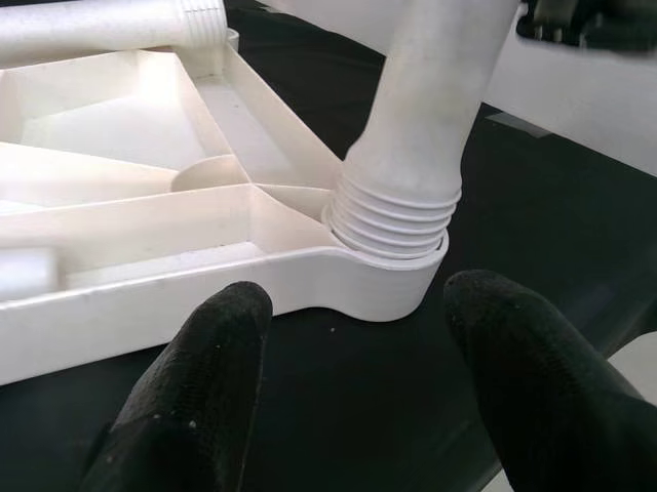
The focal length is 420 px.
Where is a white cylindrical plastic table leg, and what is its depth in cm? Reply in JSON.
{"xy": [397, 194], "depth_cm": 17.3}
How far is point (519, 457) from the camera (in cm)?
7.1
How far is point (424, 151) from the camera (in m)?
0.166
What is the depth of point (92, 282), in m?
0.198
